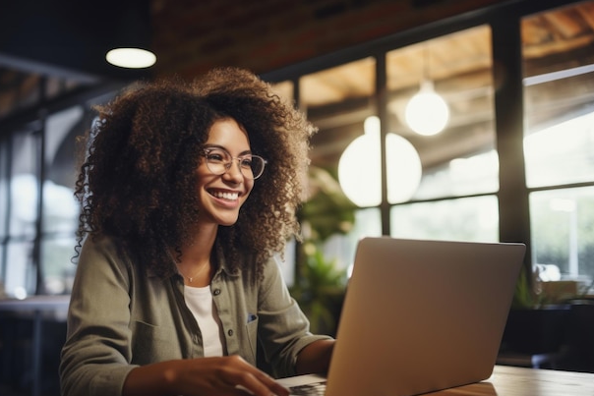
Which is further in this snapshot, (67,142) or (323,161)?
(67,142)

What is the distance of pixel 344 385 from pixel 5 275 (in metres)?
6.27

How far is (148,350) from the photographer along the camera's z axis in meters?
1.45

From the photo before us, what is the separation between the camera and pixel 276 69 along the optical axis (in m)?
3.54

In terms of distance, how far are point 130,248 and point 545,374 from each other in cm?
96

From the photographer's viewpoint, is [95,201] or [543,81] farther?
[543,81]

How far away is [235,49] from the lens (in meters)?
3.72

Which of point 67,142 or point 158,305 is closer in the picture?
point 158,305

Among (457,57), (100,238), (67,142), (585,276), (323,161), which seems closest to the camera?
(100,238)

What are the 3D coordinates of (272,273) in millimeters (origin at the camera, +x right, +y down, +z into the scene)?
(-64, 202, 1724)

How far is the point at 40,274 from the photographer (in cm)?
583

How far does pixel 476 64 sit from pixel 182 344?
2075 millimetres

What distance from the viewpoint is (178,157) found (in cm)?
162

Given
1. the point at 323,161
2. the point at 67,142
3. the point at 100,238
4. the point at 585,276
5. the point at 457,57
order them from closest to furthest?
the point at 100,238, the point at 585,276, the point at 457,57, the point at 323,161, the point at 67,142

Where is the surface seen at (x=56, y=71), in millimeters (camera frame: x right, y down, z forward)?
(-1900, -1003, 5109)

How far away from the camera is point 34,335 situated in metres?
3.78

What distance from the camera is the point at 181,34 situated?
13.1ft

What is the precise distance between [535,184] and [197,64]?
2148 millimetres

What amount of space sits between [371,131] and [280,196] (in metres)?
1.58

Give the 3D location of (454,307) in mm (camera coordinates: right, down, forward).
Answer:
(281, 194, 1152)

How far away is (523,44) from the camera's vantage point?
271cm

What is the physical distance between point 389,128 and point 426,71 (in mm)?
357

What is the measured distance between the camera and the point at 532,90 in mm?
2672
